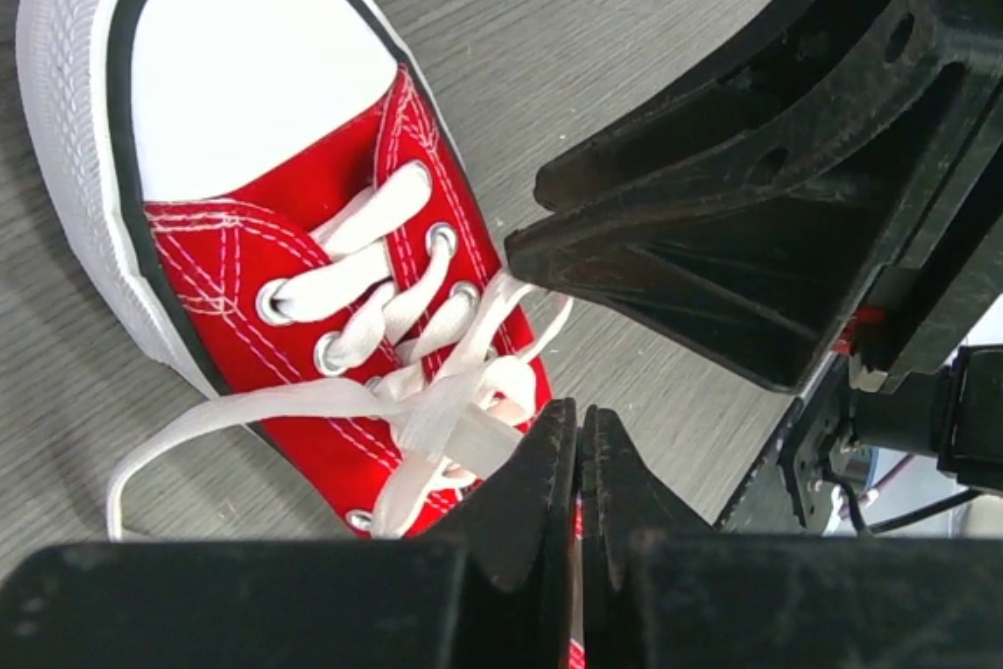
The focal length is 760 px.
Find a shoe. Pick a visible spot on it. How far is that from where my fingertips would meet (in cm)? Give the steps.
Where the fingertips would meet: at (571, 416), depth ≈ 14.9 cm
Shoe: at (251, 154), depth ≈ 14.4 cm
Ahead = object depth − fingertip depth = 14.4 − 14.9 = -0.5 cm
Right of the fingertips ≈ -6.1 cm
Down from the fingertips ≈ -5.0 cm
Straight-line distance = √(ahead² + right² + down²) = √((-0.5)² + (-6.1)² + (-5.0)²) = 7.9 cm
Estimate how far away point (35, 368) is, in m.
0.16
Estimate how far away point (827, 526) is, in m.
0.52
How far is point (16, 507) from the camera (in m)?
0.16
